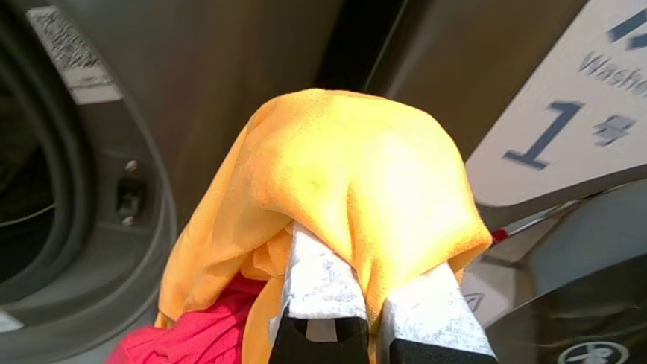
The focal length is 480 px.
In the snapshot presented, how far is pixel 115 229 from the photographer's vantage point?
1.166 ft

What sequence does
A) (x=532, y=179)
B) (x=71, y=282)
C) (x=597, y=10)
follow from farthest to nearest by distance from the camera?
(x=71, y=282) > (x=532, y=179) > (x=597, y=10)

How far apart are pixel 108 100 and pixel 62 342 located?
0.275m

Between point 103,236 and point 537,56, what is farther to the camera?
point 103,236

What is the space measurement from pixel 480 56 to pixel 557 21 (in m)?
0.033

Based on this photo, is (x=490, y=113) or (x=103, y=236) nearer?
(x=490, y=113)

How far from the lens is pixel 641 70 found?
218 mm

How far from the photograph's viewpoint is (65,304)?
0.408 m

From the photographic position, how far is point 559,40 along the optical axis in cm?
21.3

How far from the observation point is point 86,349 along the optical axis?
0.426m

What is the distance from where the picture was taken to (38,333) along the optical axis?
43.7 centimetres

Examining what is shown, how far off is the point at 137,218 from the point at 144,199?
0.020 m

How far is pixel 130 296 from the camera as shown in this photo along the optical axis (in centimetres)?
38.9

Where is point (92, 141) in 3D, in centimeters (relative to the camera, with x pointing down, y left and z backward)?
(-2.6, 14.6, -30.2)

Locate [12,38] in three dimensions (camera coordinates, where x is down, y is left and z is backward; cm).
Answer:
(-7.5, 16.4, -25.3)

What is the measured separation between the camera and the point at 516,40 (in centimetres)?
21.5

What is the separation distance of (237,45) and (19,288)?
302mm
